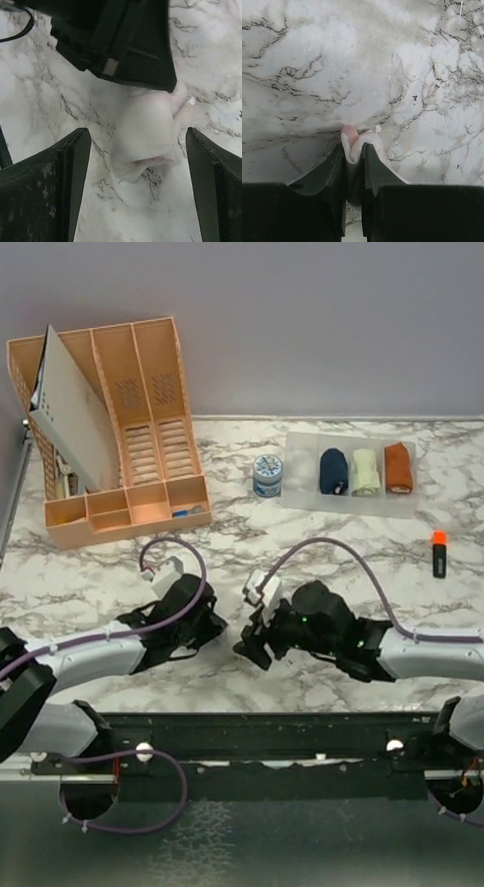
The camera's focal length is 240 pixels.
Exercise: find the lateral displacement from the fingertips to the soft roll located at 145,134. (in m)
0.005 right

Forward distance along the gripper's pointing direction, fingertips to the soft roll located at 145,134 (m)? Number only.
0.020

